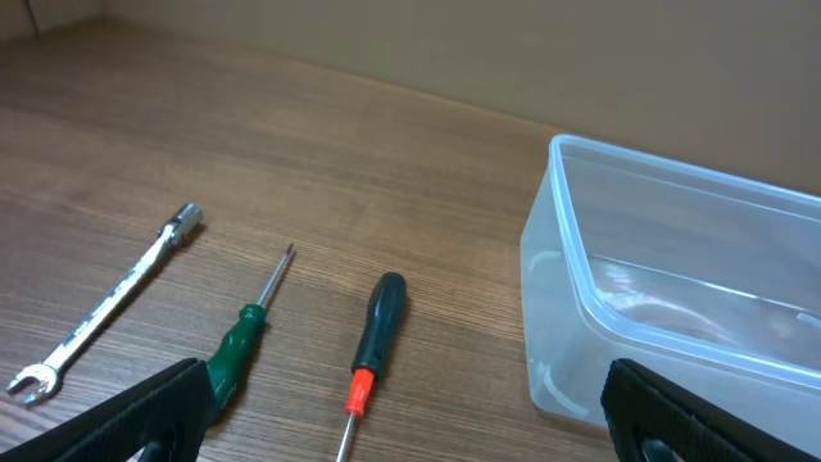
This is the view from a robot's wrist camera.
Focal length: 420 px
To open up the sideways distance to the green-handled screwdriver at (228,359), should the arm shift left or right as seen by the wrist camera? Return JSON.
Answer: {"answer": "right"}
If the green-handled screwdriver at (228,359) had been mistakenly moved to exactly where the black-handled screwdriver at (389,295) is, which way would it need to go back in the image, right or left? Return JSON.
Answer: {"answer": "left"}
